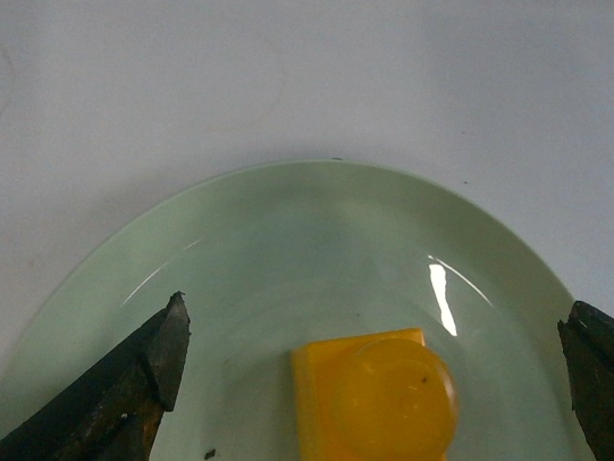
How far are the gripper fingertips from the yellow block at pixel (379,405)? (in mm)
17
